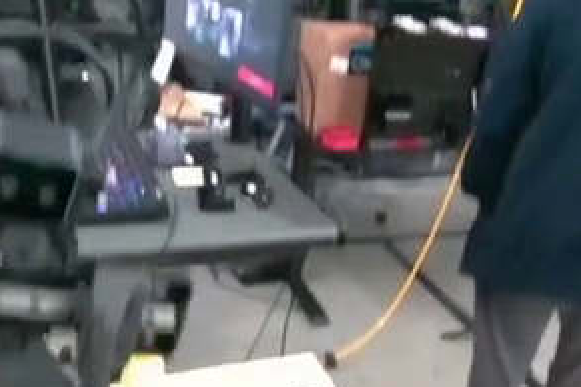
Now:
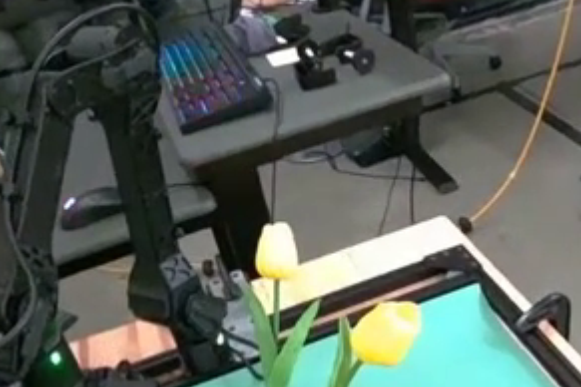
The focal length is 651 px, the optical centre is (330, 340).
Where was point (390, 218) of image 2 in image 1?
[261, 341]
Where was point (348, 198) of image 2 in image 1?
[224, 314]
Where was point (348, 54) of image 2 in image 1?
[249, 188]
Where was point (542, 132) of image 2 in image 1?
[414, 289]
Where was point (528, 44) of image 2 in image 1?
[412, 209]
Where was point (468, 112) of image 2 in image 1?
[351, 256]
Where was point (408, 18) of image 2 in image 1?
[310, 164]
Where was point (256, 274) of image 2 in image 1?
[117, 376]
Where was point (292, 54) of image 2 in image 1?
[196, 174]
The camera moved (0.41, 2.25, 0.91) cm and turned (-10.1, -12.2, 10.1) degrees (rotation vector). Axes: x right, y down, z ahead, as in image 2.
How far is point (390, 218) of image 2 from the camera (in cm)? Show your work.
Match in image 1: (261, 341)
Lens distortion: small
Without the rotation = (261, 341) rotated by (10.1, 12.2, -10.1) degrees = (391, 225)
Disparity in y = 225 - 218 = 7 px, too small to triangulate
Depth by eye ≈ 252.4 cm
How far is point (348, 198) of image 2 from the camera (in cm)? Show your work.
Match in image 1: (224, 314)
Lens distortion: small
Without the rotation = (224, 314) rotated by (10.1, 12.2, -10.1) degrees = (349, 205)
Disparity in y = 205 - 198 = 7 px, too small to triangulate
Depth by eye ≈ 268.6 cm
